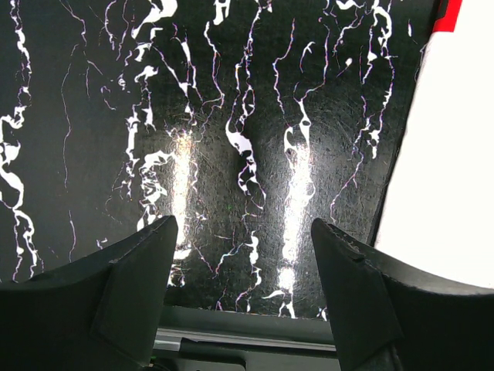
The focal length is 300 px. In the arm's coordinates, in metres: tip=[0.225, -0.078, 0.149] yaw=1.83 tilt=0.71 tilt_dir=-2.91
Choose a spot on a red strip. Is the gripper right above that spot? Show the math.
Red strip: at (446, 23)
Going straight down, the gripper lands at: (243, 185)
Error right in the image ≈ 0.171 m
Error up in the image ≈ 0.143 m
Image right, in the arm's axes = (cos(yaw), sin(yaw)) = (cos(1.83), sin(1.83)) = (-0.256, 0.967)
Image up, in the arm's axes = (-sin(yaw), cos(yaw)) = (-0.967, -0.256)
Move = error right × image right + error up × image up = 0.171 × (-0.256, 0.967) + 0.143 × (-0.967, -0.256) = (-0.182, 0.129) m
Target = tip + move = (0.225, -0.078) + (-0.182, 0.129) = (0.043, 0.051) m
Length of the move = √((-0.182)² + 0.129²) = 0.223 m
Lined up (within 0.02 m)? 0.223 ≥ 0.02, so no
